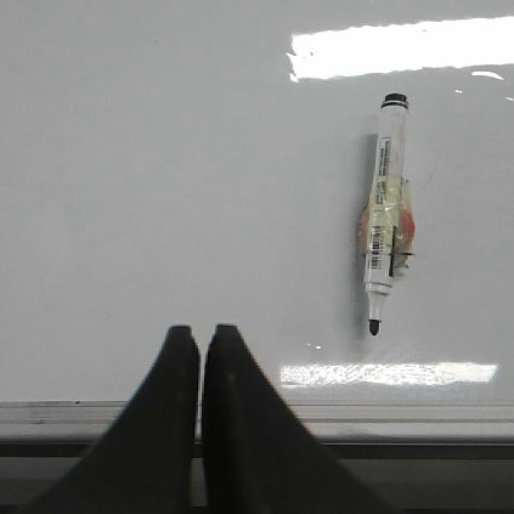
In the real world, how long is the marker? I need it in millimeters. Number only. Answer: 135
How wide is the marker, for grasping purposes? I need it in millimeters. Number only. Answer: 17
